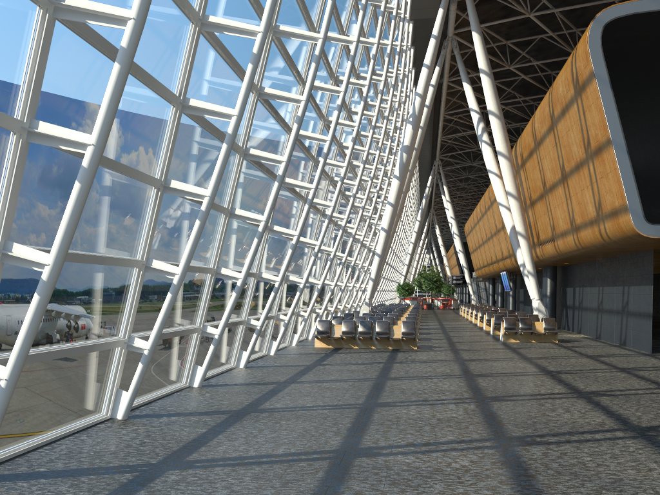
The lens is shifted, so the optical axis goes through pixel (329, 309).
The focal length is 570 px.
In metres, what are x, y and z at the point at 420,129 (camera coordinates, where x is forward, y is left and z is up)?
(27.61, -4.40, 8.75)

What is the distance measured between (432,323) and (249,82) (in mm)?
25371

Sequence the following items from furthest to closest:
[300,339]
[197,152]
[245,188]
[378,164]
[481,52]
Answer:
1. [378,164]
2. [481,52]
3. [300,339]
4. [245,188]
5. [197,152]

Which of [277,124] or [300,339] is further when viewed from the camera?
[300,339]

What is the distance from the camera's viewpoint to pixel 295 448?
6.46m

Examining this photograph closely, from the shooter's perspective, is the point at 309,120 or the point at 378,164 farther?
the point at 378,164

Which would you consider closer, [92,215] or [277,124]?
[92,215]

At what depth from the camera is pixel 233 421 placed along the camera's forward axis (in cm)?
783

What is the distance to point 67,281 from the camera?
637 centimetres

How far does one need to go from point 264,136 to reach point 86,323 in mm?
5988

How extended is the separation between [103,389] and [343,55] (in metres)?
12.1

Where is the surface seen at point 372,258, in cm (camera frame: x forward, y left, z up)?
(3824, -288, 344)

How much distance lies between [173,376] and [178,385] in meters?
0.39

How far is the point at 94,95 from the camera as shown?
5993mm

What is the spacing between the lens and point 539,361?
47.7 ft

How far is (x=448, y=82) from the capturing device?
35.4 meters

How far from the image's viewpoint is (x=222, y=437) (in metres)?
6.97

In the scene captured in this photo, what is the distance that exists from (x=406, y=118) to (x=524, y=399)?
2188 cm

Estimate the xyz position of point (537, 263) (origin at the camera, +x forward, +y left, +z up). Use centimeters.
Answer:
(2589, -947, 206)

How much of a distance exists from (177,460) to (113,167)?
133 inches

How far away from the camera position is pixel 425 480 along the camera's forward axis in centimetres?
539

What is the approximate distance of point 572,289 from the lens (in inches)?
1001

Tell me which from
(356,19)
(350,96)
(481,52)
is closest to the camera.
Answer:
(356,19)
